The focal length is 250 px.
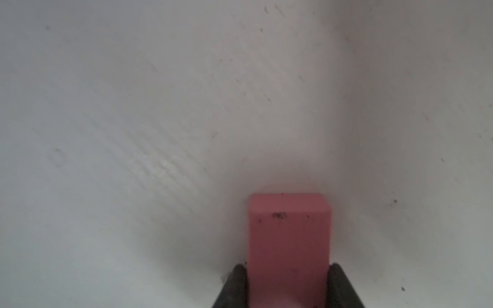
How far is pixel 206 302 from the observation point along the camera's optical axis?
10.5 cm

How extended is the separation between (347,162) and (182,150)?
59 millimetres

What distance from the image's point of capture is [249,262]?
0.08 metres

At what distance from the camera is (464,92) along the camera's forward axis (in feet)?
0.26

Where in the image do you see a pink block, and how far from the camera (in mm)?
(289,244), 81 mm

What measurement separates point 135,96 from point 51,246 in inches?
2.25

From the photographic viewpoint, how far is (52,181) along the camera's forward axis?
94 mm

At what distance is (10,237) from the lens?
0.324 feet

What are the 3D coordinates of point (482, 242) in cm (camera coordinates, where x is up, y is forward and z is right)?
(-3.5, 9.2, 9.9)

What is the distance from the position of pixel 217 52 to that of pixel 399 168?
77 millimetres

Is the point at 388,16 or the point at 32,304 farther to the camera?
the point at 32,304

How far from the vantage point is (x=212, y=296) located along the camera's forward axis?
0.10m

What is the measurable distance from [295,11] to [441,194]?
0.09 metres

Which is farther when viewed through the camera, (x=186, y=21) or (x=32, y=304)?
(x=32, y=304)

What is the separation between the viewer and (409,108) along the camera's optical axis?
8.2 cm

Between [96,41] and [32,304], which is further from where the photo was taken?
[32,304]

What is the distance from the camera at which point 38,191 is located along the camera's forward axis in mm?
95

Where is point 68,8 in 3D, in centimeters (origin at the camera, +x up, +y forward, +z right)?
(4.1, 8.1, -5.3)
